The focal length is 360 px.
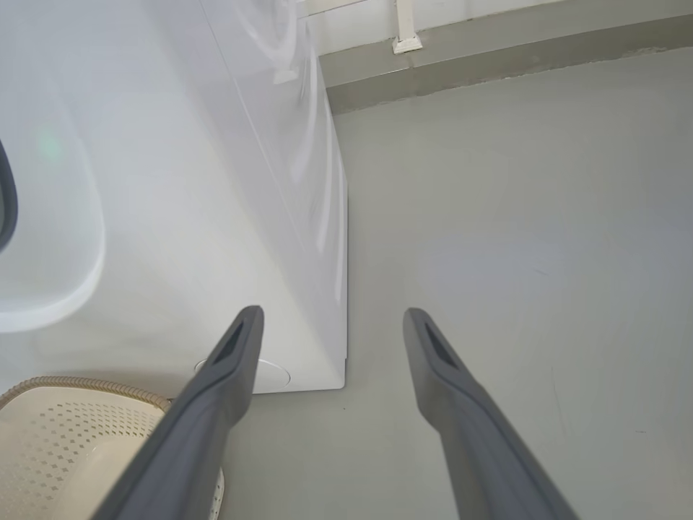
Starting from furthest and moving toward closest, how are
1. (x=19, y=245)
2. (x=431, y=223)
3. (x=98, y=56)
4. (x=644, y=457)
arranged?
(x=431, y=223) → (x=644, y=457) → (x=19, y=245) → (x=98, y=56)

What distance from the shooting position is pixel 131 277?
0.836 feet

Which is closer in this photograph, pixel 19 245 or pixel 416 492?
pixel 19 245

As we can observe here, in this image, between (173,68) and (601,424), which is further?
(601,424)

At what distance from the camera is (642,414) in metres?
0.349

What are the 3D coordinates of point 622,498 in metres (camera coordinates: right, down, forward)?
(0.244, 0.211, 0.309)

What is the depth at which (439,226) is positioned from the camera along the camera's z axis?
0.572 metres

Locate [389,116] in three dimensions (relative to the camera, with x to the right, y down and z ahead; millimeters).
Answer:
(100, -333, 816)

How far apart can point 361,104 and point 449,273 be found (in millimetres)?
509

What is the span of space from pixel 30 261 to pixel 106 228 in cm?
12.4

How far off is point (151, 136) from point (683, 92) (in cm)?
89.8

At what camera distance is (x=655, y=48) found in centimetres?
74.6

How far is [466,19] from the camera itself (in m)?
0.880

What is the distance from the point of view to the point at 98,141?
0.171 m

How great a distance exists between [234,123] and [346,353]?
341 millimetres

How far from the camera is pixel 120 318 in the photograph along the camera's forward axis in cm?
29.8

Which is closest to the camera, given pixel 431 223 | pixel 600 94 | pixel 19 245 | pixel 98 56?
pixel 98 56

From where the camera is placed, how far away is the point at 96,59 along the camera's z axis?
0.143 m

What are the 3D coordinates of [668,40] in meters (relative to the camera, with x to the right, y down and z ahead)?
(0.666, -0.453, 0.718)

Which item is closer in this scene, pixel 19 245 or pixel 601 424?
pixel 19 245

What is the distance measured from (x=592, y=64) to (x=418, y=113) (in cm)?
37.9

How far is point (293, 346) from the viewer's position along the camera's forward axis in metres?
0.336

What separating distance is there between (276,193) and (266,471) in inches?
12.66
